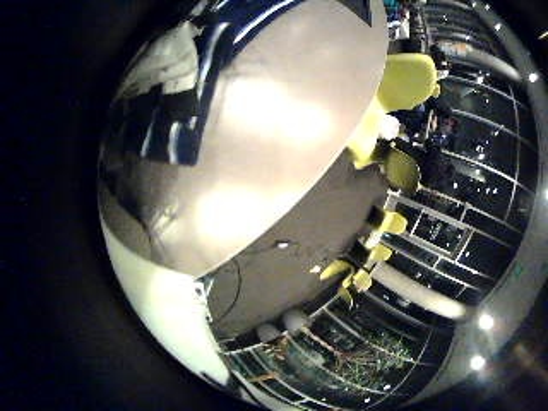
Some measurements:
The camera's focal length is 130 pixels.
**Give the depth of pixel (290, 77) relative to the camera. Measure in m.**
0.100 m.

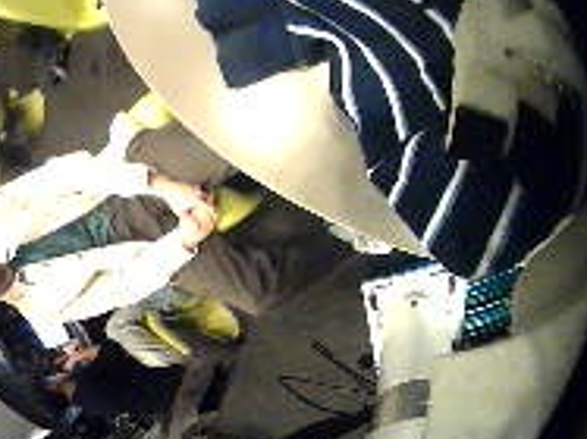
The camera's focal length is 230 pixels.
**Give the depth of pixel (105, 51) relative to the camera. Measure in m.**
0.949 m.

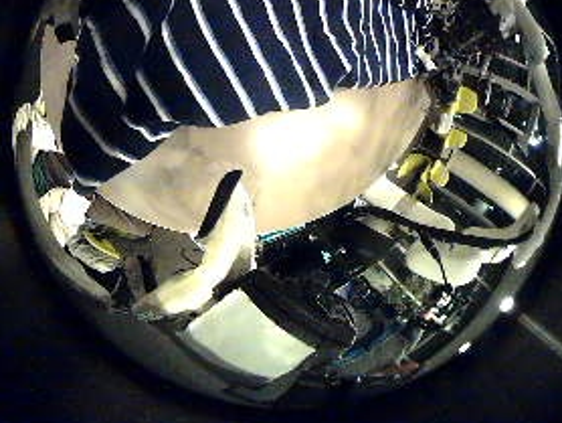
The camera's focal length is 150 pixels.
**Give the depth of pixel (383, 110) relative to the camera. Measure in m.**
0.188 m.

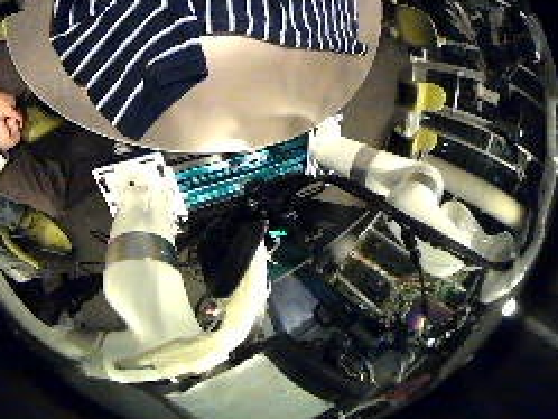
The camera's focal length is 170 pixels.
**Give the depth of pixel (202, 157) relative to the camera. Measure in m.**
0.282 m.

